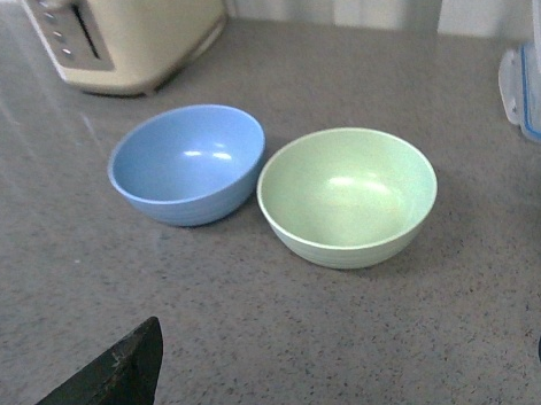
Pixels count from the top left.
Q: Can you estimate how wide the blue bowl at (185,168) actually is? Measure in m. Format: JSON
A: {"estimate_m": 0.129}
